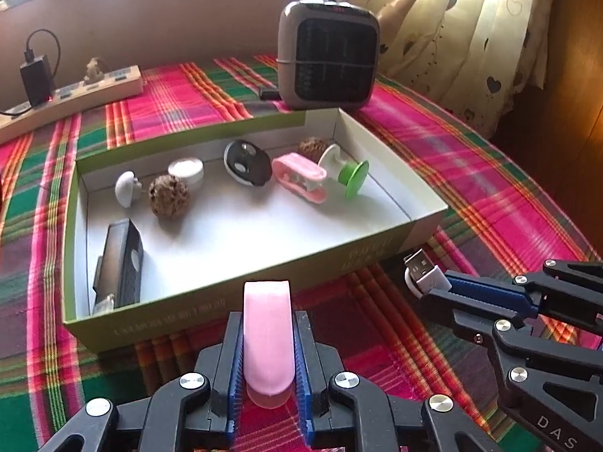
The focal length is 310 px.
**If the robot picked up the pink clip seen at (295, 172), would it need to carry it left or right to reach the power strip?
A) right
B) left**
B

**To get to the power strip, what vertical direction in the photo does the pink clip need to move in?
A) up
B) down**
A

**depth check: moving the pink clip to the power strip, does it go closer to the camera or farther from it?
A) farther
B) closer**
A

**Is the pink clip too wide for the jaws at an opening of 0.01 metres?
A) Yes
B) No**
A

